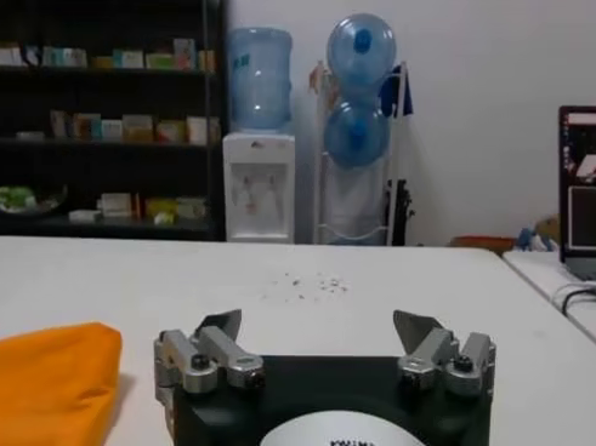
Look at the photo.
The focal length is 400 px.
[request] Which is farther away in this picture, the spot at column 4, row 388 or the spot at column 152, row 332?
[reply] The spot at column 152, row 332.
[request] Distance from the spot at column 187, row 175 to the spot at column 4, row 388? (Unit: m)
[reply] Approximately 1.72 m.
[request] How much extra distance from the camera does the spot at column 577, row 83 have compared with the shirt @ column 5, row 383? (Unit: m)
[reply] Approximately 1.47 m.
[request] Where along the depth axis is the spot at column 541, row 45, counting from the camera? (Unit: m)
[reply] Approximately 1.79 m.
